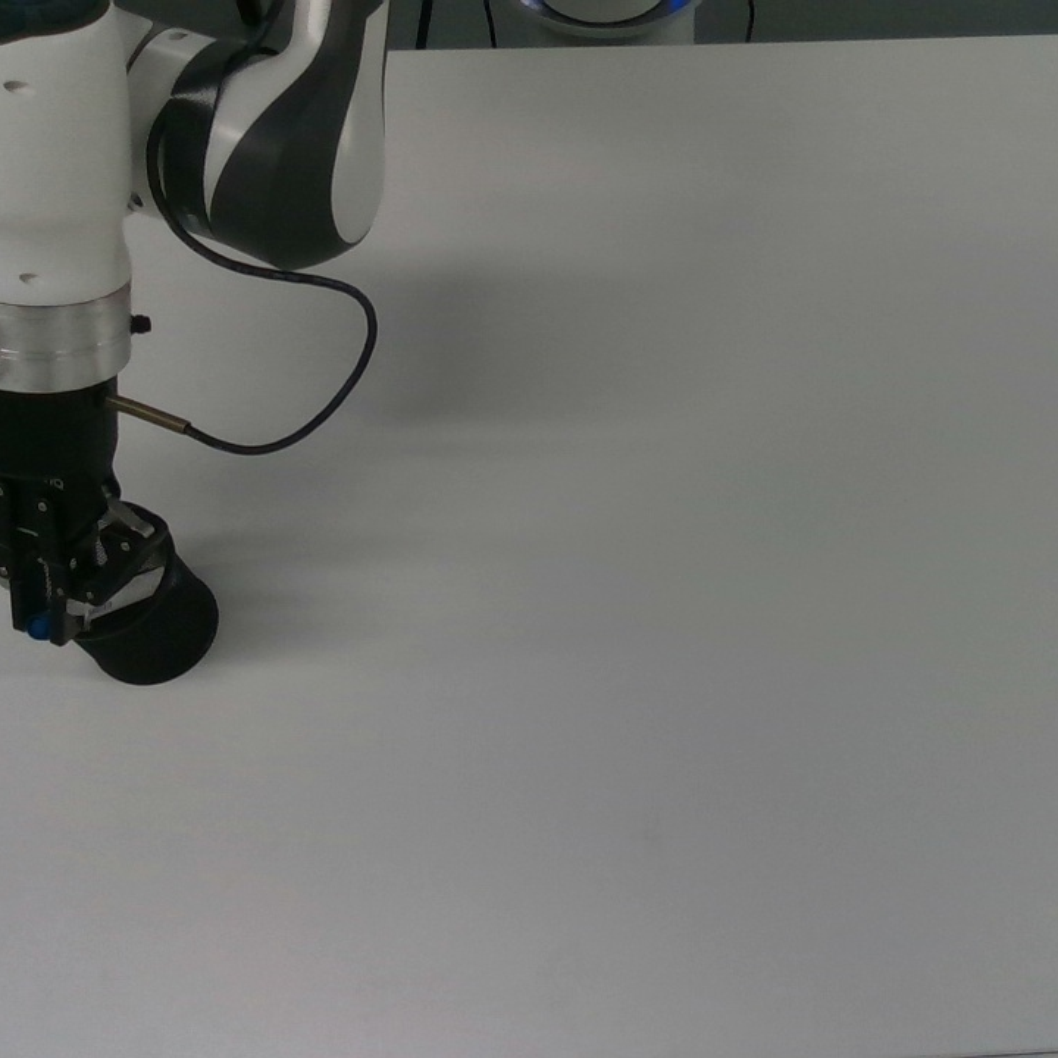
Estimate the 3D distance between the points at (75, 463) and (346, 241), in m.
0.177
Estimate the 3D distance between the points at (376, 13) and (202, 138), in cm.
10.8
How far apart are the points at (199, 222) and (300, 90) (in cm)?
8.8
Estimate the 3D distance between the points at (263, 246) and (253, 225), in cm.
1.3
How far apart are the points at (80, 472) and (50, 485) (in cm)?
2.8
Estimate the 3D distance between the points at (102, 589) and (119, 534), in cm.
3.7
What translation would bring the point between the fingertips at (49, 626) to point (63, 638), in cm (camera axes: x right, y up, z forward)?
1.5, -0.6, -1.2
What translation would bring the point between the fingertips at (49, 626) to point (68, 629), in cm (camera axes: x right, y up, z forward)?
1.8, -0.1, -1.3
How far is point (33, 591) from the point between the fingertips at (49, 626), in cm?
2.3
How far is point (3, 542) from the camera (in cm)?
70.5
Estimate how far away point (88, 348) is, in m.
0.625
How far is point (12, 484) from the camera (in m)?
0.689
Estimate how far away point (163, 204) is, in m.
0.653
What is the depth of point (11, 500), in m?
0.690
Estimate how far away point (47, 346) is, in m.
0.612
